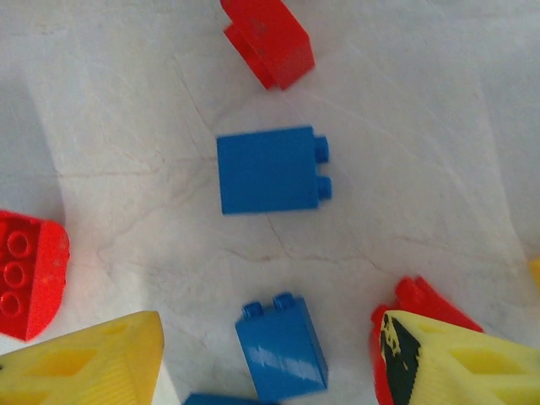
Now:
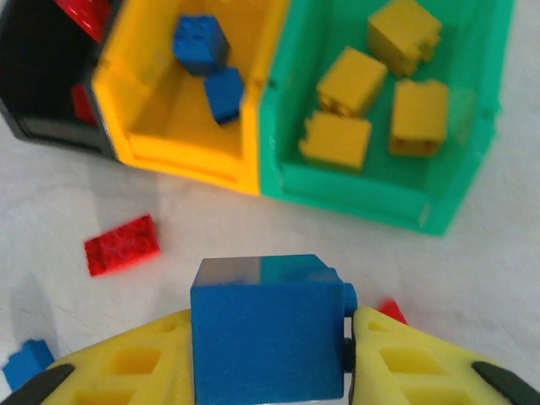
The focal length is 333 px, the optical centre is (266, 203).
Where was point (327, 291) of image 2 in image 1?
moved
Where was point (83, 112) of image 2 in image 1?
out of view
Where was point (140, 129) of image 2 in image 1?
out of view
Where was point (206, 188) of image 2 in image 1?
out of view
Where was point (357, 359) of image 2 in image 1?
on the gripper
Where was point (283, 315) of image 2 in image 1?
moved
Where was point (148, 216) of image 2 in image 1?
out of view
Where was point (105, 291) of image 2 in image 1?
out of view
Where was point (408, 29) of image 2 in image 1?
out of view
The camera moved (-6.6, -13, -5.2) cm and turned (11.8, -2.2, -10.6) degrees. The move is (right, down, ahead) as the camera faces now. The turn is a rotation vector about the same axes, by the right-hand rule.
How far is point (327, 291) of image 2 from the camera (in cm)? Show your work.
Same point in image 1: it moved, so can't triangulate
Depth by eye ≈ 8.2 cm
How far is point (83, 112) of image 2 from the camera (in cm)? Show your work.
Same point in image 1: out of view, so can't triangulate
Depth by eye ≈ 29.4 cm
